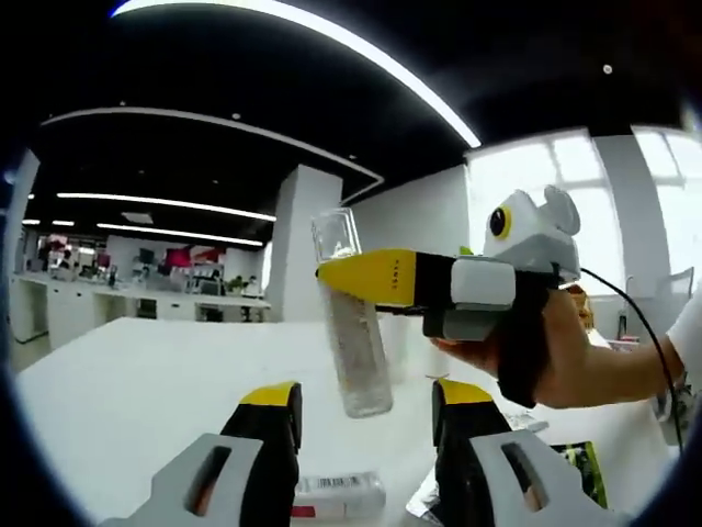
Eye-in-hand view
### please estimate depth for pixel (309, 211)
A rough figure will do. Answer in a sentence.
It's about 2.9 m away.

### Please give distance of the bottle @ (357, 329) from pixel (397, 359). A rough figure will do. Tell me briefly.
About 0.3 m apart.

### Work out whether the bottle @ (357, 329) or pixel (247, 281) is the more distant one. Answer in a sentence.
I think pixel (247, 281).

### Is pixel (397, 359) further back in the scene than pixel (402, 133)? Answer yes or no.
no

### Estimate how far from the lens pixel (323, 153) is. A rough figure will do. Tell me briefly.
Roughly 2.6 m from the viewpoint.

